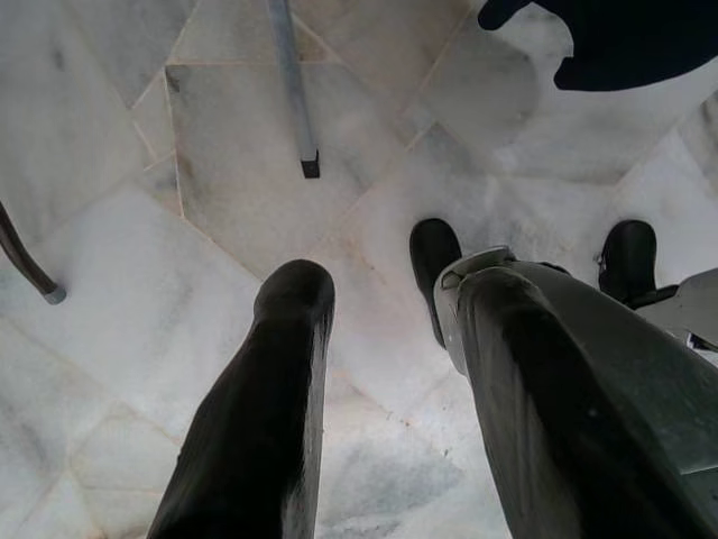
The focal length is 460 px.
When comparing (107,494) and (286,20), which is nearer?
(286,20)

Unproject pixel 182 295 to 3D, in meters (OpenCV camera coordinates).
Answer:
(-0.261, 0.035, 0.646)

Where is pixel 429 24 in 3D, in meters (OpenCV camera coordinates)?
(0.082, -0.323, 0.592)

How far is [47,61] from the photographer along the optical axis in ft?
1.97

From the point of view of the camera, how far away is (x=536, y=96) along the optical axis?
0.61 metres

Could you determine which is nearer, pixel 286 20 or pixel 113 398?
pixel 286 20

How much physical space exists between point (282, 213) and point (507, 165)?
1.034 feet

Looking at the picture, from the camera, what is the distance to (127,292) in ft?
2.12

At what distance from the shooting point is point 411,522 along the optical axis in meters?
0.69

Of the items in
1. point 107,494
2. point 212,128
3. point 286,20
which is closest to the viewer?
point 286,20

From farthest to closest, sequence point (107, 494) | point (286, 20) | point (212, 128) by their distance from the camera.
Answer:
point (107, 494) → point (212, 128) → point (286, 20)

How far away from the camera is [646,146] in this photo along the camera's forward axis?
615mm

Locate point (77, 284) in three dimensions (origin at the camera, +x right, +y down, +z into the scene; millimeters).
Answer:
(-411, 19, 644)

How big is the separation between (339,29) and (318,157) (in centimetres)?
16.8

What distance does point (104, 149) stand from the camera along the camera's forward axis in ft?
2.02

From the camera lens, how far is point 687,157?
0.62 meters

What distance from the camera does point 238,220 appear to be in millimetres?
630

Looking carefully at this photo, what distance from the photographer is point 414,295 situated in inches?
25.33

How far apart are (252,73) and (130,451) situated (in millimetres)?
581

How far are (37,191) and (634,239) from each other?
822mm

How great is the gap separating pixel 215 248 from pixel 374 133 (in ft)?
0.89

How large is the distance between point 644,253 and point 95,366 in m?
0.79
